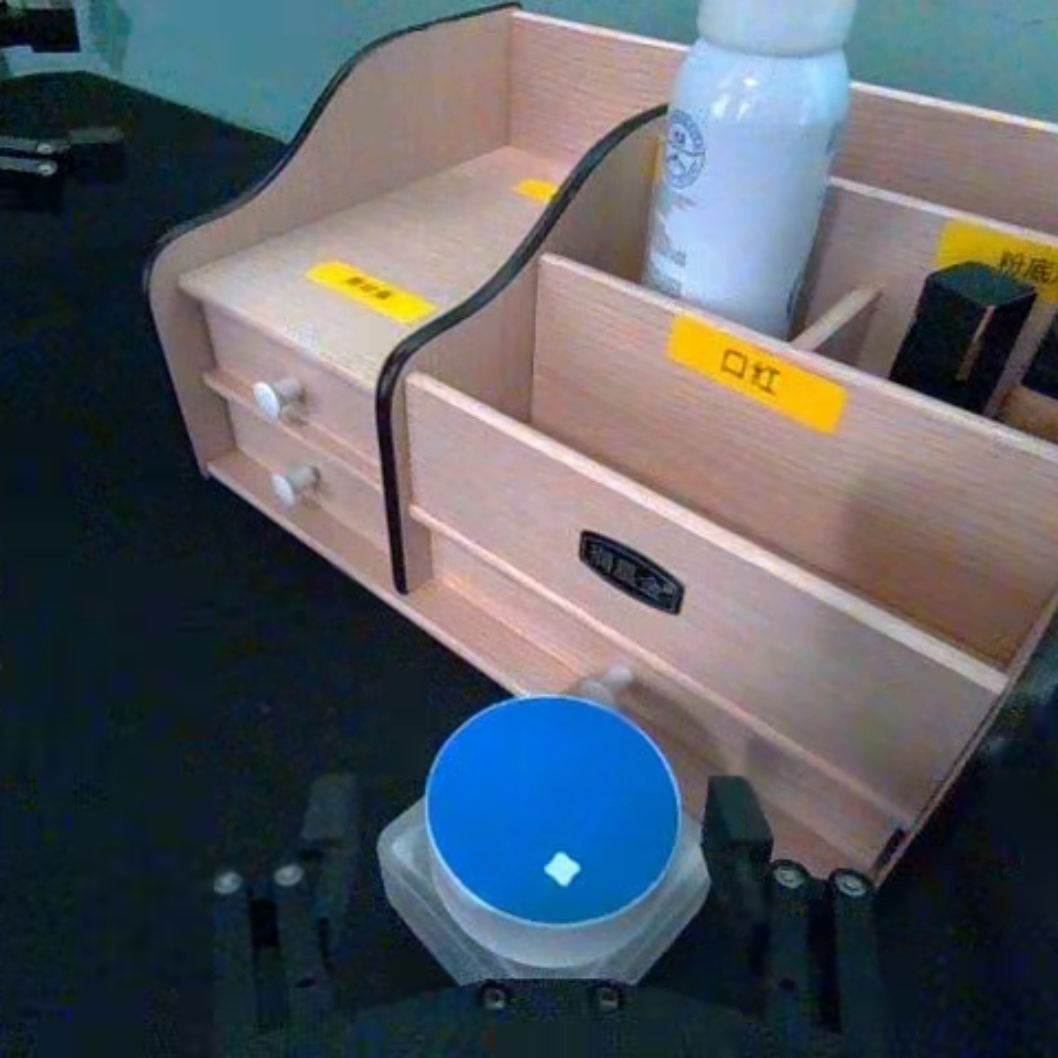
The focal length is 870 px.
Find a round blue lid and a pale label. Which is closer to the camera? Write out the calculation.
Round blue lid: pixel (552, 805), depth ≈ 17.9 cm
Pale label: pixel (743, 166), depth ≈ 21.5 cm
Comparison: 17.9 < 21.5
Closer: round blue lid
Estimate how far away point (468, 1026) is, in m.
0.100
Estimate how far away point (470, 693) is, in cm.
27.0
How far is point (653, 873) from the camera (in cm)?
16.7
